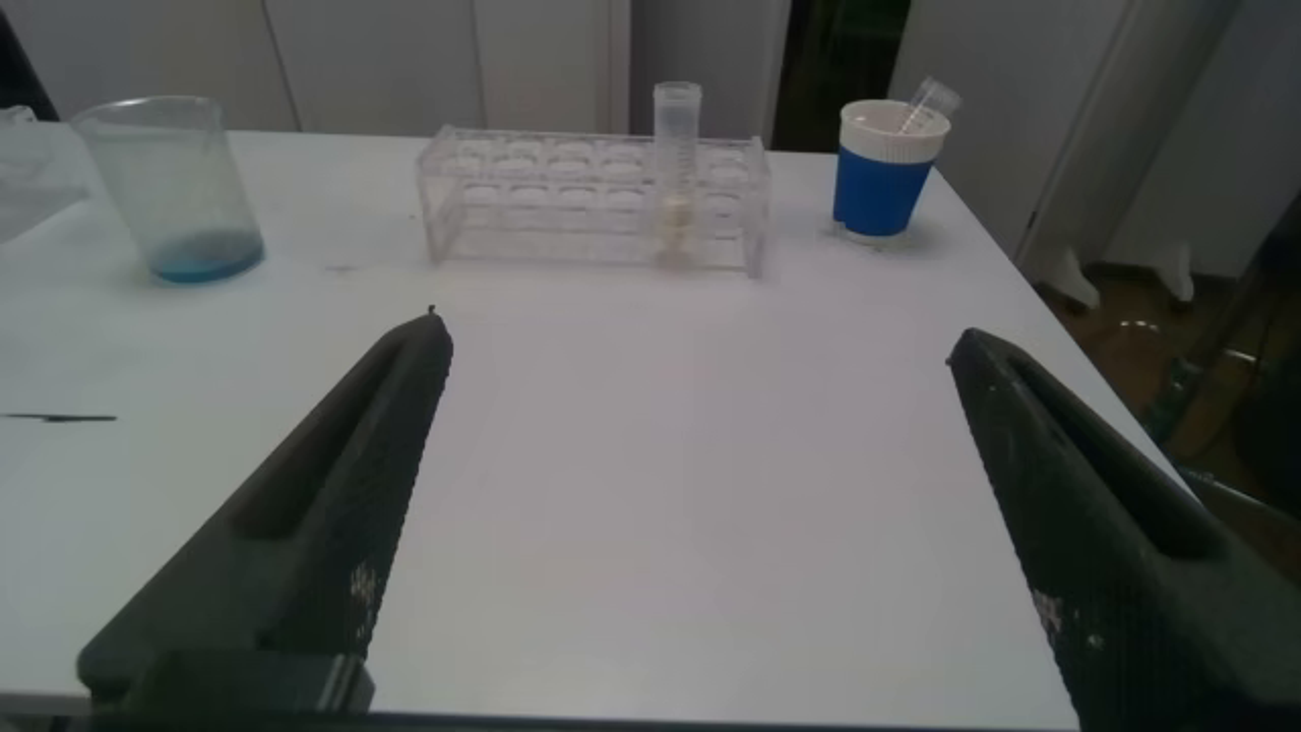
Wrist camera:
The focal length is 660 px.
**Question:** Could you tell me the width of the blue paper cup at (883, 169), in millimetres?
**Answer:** Approximately 64 millimetres.

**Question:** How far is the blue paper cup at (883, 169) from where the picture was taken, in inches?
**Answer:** The blue paper cup at (883, 169) sits about 18.7 inches away.

